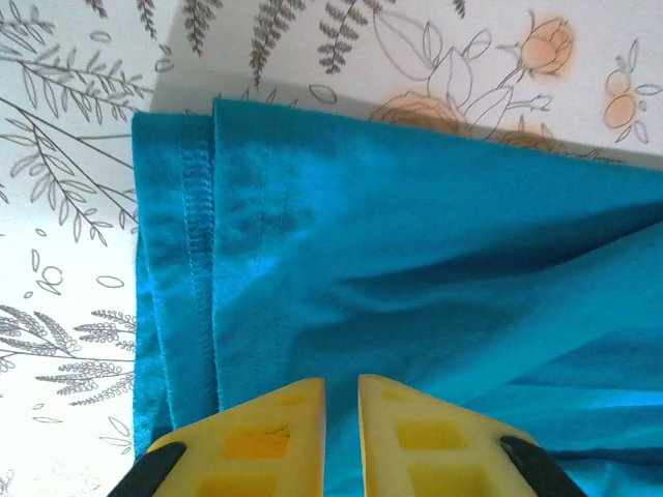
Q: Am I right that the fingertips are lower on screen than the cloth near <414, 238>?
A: yes
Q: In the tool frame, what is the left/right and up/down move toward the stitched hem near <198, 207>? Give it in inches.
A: left by 1.7 in and up by 1.2 in
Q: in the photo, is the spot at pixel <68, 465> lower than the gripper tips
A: yes
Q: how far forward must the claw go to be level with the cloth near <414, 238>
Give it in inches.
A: approximately 2.3 in
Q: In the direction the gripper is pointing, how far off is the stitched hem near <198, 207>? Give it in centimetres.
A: approximately 4.3 cm
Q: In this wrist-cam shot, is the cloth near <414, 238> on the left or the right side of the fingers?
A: right
